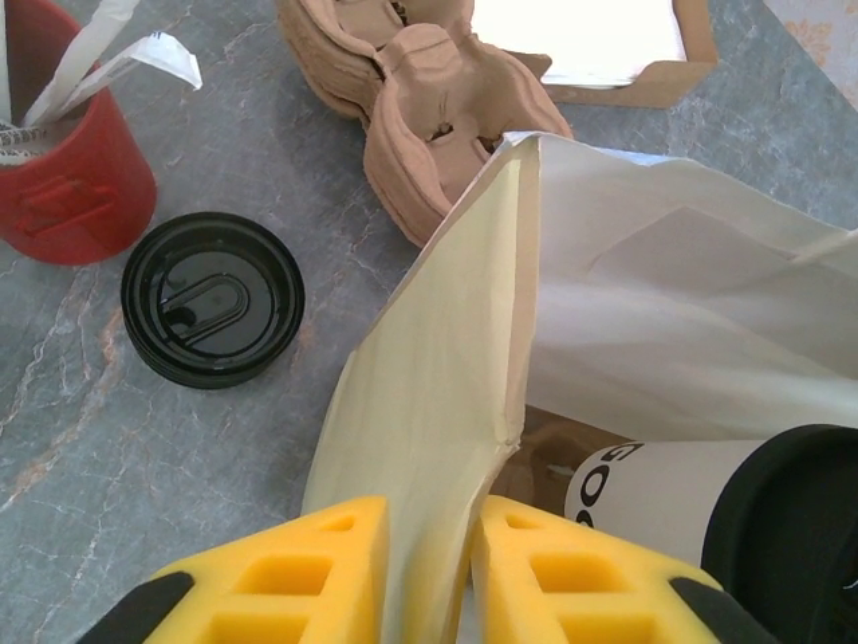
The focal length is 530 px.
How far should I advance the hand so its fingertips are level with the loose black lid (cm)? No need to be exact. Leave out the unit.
19
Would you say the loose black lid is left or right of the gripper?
left
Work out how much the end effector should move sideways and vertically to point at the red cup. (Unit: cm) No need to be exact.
16 left, then 4 up
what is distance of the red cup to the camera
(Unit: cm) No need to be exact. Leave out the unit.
22
